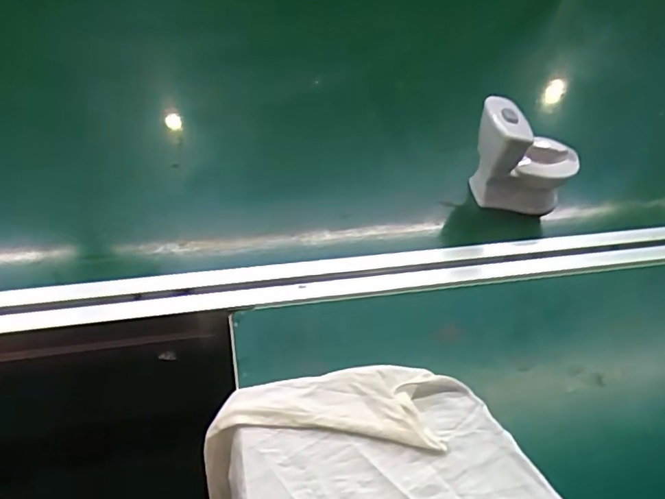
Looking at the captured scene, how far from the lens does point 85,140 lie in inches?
39.87

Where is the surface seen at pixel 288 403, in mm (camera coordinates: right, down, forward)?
(-30, 106, 368)

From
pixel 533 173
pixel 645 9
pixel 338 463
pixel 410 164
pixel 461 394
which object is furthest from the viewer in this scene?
pixel 645 9

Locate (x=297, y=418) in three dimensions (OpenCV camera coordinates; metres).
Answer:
(-0.024, 0.115, 0.364)

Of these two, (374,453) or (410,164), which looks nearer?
(374,453)

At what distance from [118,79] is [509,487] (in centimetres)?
80.9

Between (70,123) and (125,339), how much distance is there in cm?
73.9

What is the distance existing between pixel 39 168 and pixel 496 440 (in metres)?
1.057

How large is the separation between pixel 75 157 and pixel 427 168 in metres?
0.785

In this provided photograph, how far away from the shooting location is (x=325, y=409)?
36.7cm

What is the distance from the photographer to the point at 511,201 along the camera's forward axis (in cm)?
54.6

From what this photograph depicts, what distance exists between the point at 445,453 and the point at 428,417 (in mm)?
27

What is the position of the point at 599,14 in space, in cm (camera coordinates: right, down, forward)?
(69.2, -61.0, 139.0)

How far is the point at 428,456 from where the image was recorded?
1.178 ft

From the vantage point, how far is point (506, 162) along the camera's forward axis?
1.613ft

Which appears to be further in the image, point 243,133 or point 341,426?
point 243,133

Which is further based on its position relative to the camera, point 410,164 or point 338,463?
point 410,164

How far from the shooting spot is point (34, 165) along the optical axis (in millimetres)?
1096

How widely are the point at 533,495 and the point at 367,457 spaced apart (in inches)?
4.33

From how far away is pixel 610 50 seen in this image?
61.08 inches

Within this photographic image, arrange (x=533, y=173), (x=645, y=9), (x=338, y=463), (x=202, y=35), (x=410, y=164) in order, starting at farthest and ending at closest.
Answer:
1. (x=645, y=9)
2. (x=410, y=164)
3. (x=202, y=35)
4. (x=533, y=173)
5. (x=338, y=463)

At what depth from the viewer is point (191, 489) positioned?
1008 millimetres

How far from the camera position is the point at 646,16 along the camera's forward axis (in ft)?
4.756
